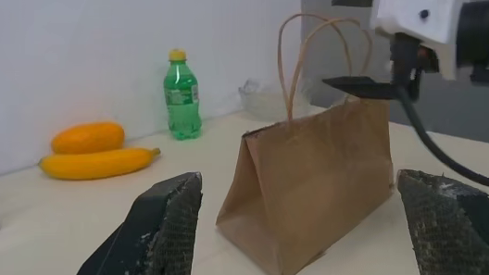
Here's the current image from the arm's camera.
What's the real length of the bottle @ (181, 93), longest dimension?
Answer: roughly 165 mm
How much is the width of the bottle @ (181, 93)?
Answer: roughly 59 mm
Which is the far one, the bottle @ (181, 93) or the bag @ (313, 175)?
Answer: the bottle
